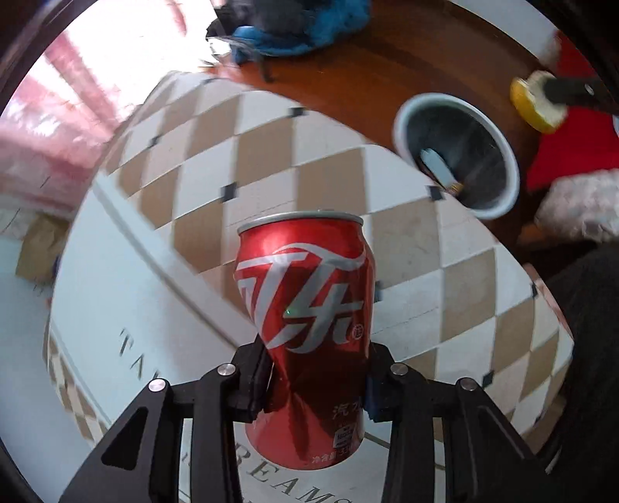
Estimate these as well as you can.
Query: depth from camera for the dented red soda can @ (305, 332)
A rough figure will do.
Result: Estimated at 0.08 meters.
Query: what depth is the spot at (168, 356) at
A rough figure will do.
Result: Depth: 0.15 meters.
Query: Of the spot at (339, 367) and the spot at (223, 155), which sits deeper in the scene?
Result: It would be the spot at (223, 155).
